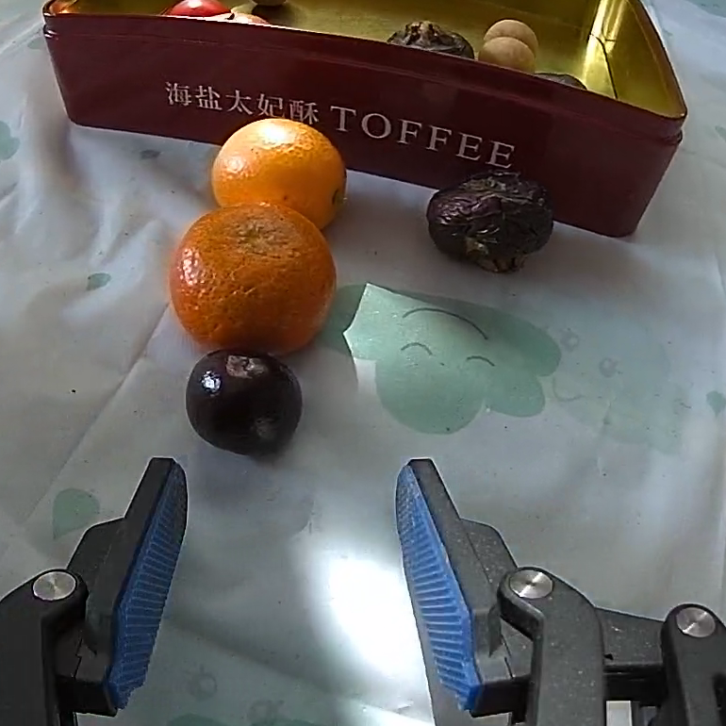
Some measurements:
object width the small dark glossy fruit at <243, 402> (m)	0.026
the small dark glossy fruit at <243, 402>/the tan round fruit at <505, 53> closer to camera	small dark glossy fruit
